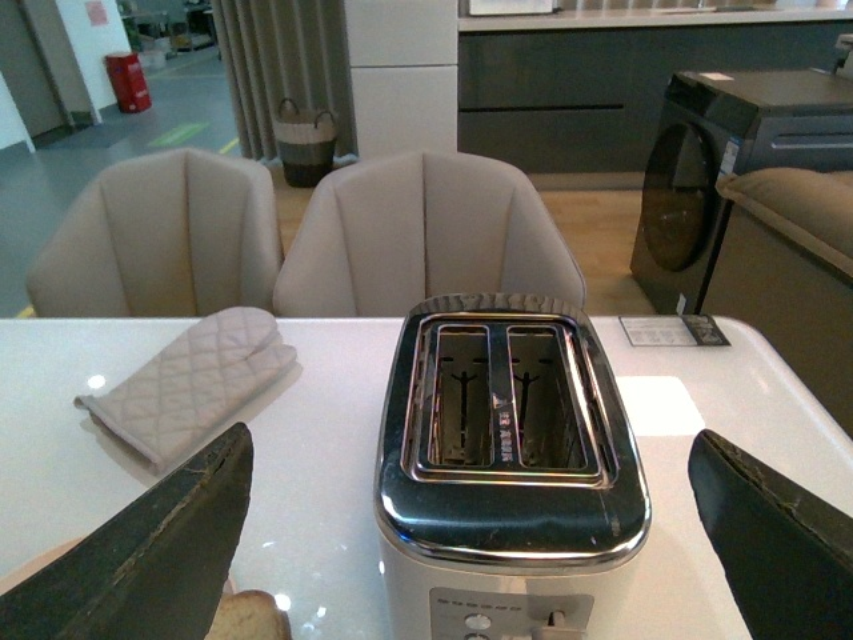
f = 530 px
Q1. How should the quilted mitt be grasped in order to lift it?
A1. Pinch its soft fabric gently.

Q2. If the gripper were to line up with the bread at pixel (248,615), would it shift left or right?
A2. left

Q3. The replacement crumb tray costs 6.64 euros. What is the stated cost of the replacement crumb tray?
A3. The replacement crumb tray costs 6.64 euros.

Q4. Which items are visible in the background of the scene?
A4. The background contains two beige chairs, a curtain, a basket with handles, a red container, dark cabinets and a dark appliance with a round door.

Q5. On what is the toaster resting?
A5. On a white table.

